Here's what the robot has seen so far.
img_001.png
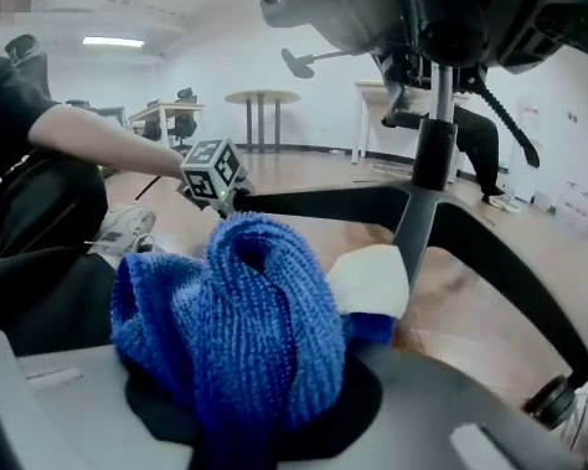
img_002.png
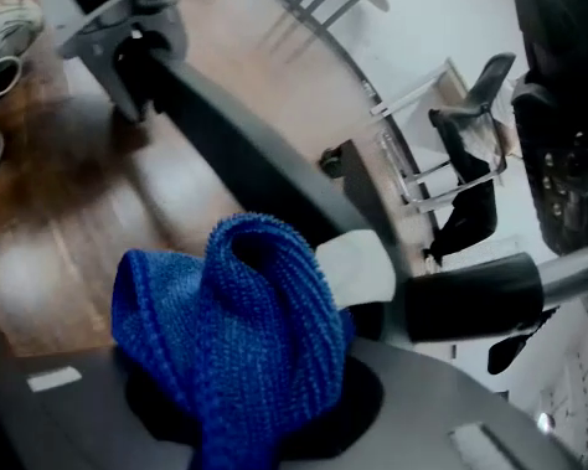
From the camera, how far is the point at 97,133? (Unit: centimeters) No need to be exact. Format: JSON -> {"answer_cm": 12}
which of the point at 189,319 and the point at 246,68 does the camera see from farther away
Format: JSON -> {"answer": "point at 246,68"}
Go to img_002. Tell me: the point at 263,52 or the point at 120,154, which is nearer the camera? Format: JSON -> {"answer": "point at 120,154"}
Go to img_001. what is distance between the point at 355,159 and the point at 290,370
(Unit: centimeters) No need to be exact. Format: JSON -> {"answer_cm": 197}
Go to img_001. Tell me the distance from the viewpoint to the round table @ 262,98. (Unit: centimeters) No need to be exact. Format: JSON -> {"answer_cm": 198}
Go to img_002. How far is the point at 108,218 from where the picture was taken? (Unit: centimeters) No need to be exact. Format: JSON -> {"answer_cm": 13}
